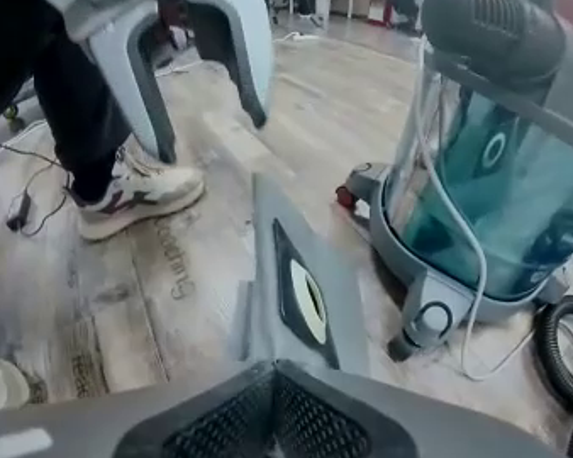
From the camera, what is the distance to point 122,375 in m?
0.301

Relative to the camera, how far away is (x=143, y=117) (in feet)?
0.441

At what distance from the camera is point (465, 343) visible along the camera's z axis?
0.310 meters

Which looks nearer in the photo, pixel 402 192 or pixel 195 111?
pixel 402 192

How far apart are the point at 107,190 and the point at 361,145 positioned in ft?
2.141

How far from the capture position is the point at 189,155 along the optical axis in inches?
26.36

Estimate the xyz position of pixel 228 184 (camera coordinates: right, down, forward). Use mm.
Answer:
(-136, -106, 583)

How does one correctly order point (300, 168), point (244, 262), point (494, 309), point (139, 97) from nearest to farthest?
point (139, 97) → point (494, 309) → point (244, 262) → point (300, 168)

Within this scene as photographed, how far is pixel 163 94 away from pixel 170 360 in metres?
1.144

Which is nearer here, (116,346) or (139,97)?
(139,97)

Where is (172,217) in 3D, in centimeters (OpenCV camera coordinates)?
(-24.1, -2.4, 50.9)

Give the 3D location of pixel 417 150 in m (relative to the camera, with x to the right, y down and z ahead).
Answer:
(0.159, -0.096, 0.285)

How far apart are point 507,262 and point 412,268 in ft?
0.408

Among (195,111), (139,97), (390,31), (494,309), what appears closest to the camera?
(139,97)

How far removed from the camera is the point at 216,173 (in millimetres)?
609

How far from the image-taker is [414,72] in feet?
4.595

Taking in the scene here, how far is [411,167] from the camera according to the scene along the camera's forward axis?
1.002 feet

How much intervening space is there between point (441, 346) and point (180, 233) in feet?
1.654

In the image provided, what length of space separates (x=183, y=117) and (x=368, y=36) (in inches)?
106.98

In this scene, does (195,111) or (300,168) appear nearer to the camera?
(300,168)

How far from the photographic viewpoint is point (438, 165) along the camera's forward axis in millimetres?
262

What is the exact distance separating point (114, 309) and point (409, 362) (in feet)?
1.564

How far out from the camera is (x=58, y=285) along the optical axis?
1.274ft
